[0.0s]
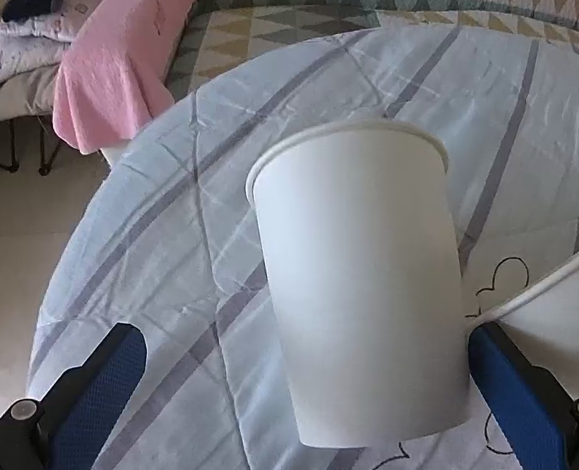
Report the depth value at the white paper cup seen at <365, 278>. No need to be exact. About 10cm
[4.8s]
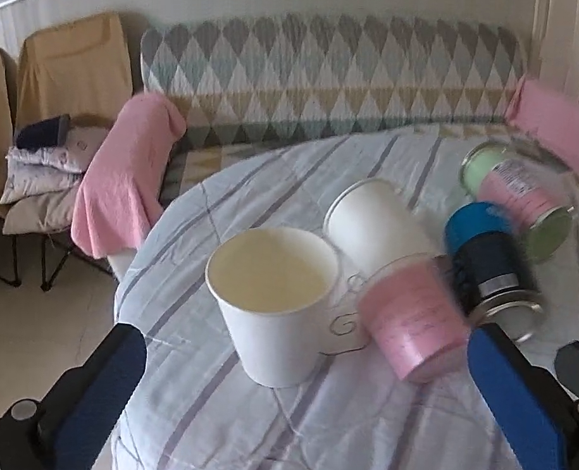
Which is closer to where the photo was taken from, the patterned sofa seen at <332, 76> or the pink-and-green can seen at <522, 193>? The pink-and-green can
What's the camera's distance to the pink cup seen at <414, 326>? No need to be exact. About 22cm
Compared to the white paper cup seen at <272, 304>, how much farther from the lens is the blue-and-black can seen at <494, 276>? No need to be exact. About 4cm
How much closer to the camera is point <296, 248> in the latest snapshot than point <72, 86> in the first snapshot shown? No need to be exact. 33cm
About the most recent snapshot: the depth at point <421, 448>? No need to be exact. About 20cm
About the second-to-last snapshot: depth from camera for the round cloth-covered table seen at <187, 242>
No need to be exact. About 17cm
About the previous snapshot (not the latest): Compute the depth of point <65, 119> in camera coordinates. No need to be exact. About 62cm
